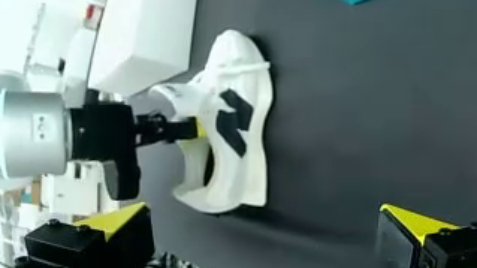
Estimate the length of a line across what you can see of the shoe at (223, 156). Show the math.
Real span ≈ 22.0 cm
Edges: (207, 61), (233, 209)
Span in pixels = √((233 − 207)² + (209 − 61)²) = 150 px
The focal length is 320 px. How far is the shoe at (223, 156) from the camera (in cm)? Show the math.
Distance from the camera = focal length × real span / span in pixels = 320 × 22.0 / 150 = 46.9 cm
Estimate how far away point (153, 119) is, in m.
0.368
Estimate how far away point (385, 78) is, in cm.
35.0
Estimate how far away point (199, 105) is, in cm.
41.9
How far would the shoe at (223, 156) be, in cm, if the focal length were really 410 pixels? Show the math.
Distance from the camera = focal length × real span / span in pixels = 410 × 22.0 / 150 = 60.1 cm
